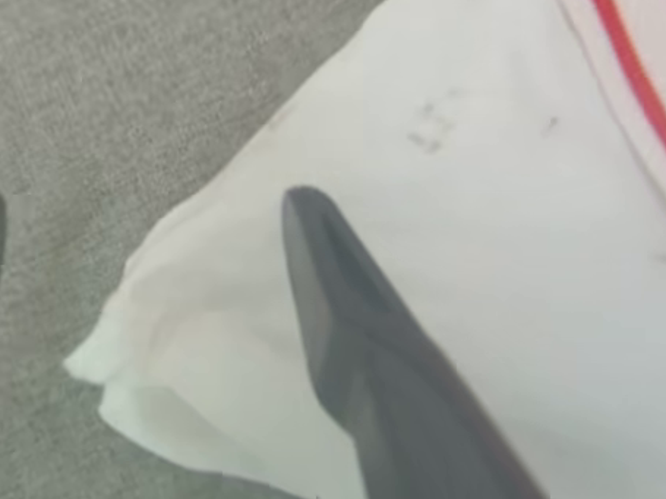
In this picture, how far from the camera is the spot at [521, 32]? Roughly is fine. 14 centimetres
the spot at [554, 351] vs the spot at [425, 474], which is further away The spot at [554, 351]
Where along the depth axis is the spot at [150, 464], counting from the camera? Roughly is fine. 14 centimetres
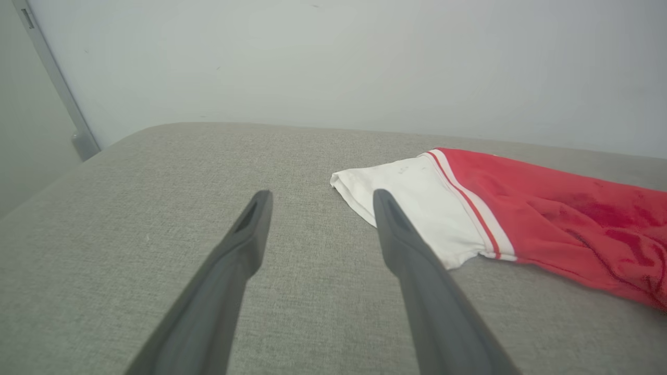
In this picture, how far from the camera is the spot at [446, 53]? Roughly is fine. 48 centimetres
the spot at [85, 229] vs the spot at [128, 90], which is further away The spot at [128, 90]
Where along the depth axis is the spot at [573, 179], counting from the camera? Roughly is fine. 22 centimetres
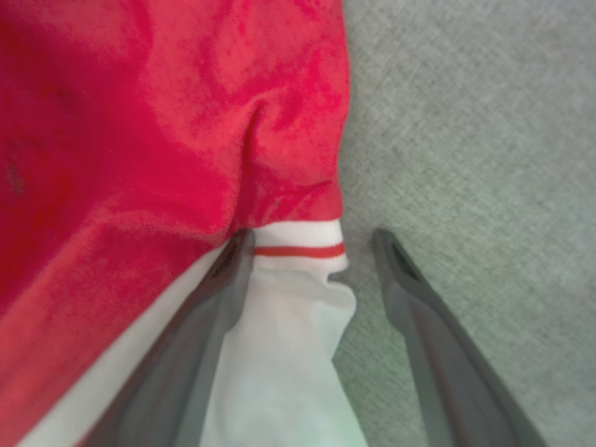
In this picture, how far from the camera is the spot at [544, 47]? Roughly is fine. 7 centimetres
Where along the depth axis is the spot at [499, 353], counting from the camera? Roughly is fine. 10 centimetres
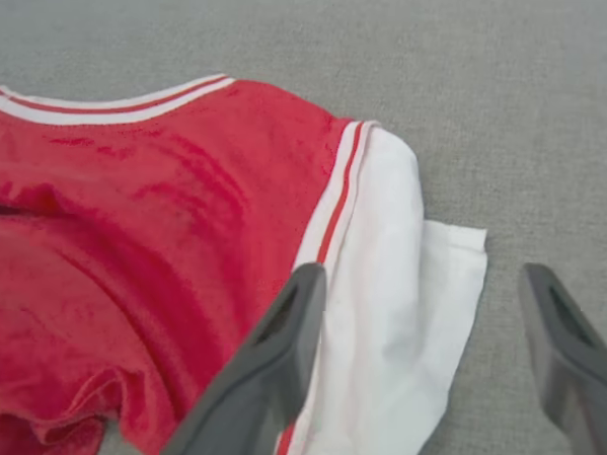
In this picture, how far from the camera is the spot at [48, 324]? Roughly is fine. 19 centimetres
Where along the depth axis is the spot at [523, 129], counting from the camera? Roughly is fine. 24 centimetres
